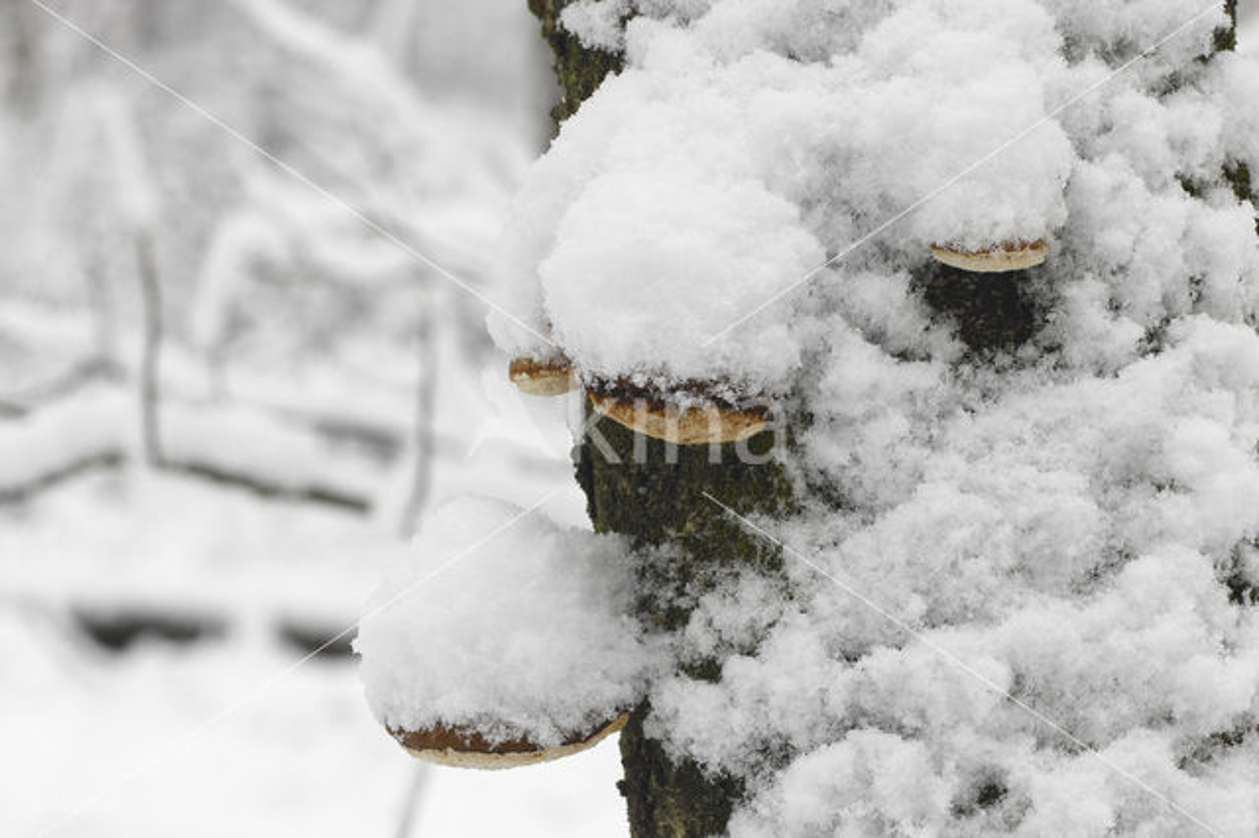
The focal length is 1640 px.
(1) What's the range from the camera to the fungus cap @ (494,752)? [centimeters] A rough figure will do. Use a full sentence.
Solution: The depth of the fungus cap @ (494,752) is 88 centimetres.
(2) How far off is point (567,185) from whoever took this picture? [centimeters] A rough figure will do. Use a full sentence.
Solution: The distance from the camera to point (567,185) comes out to 90 centimetres.
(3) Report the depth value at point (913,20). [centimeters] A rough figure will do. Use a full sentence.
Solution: The distance between the lens and point (913,20) is 88 centimetres.
